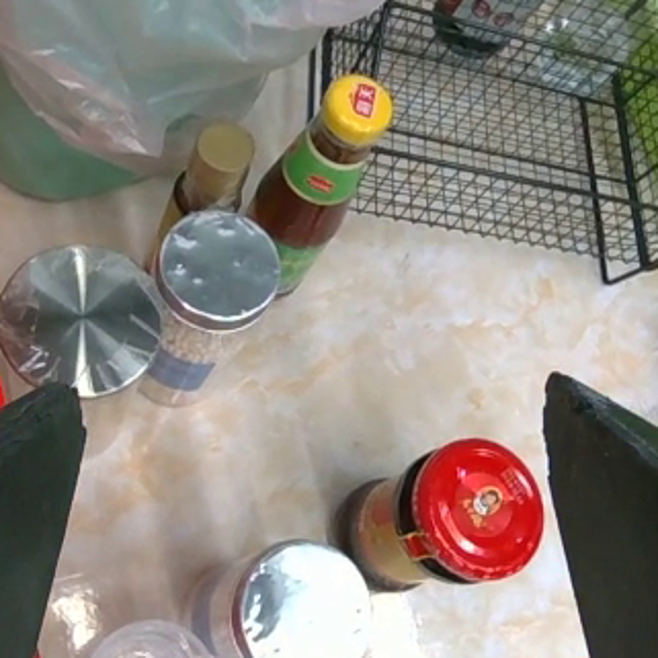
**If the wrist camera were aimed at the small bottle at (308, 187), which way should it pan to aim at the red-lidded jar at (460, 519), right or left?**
right

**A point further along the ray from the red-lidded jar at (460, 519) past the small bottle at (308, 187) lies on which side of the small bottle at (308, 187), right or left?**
left

